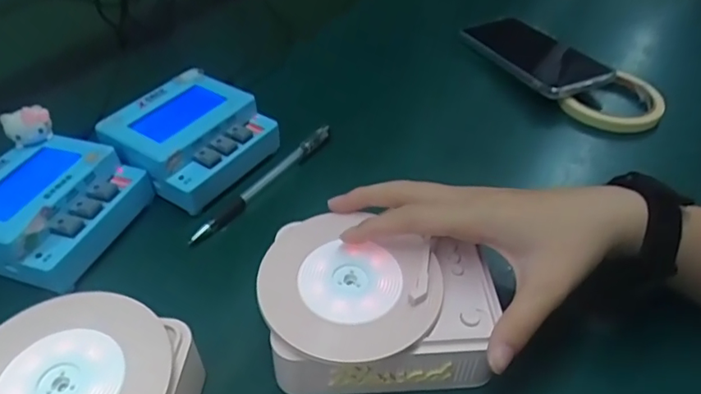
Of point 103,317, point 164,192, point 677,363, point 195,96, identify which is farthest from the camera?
point 195,96

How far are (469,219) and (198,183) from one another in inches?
7.94

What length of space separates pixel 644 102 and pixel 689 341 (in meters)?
0.269

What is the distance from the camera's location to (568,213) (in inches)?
11.82

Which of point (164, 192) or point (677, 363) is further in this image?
point (164, 192)

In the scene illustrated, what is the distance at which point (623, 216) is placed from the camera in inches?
11.61

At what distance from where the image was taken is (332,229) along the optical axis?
33.4 centimetres

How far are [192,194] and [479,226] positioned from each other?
0.208m

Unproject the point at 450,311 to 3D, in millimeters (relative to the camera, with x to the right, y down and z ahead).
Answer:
(54, 62, 292)

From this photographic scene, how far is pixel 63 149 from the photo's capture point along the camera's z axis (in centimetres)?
39.3

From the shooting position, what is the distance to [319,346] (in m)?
0.269

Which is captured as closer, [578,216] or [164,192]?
[578,216]

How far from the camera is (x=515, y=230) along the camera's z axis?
0.960 feet

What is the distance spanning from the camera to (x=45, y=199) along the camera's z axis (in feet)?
1.134

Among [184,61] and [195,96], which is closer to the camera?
[195,96]

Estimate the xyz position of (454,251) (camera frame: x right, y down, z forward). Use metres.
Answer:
(0.062, 0.033, 0.320)

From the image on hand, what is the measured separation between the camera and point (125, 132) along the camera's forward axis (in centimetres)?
39.8

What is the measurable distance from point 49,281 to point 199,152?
0.428 feet

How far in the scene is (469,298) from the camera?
0.300m

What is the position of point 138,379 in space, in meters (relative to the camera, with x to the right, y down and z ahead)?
(-0.102, 0.088, 0.258)

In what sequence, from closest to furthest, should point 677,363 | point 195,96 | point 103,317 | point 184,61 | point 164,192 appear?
point 103,317 → point 677,363 → point 164,192 → point 195,96 → point 184,61

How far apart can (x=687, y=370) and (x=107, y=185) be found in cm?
39.1

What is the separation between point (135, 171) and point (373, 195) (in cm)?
18.7
